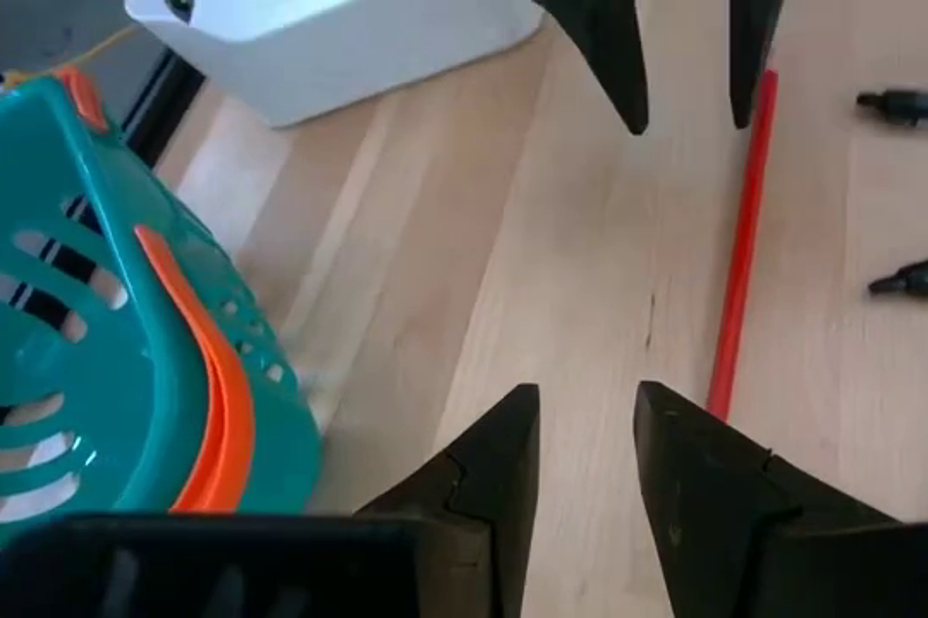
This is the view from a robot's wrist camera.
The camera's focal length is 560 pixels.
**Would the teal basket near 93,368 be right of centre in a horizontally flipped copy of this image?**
yes

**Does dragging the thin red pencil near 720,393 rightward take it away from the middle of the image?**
yes

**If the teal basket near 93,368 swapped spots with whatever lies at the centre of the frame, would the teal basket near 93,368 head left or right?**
right

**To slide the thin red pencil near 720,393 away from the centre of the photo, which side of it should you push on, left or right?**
left

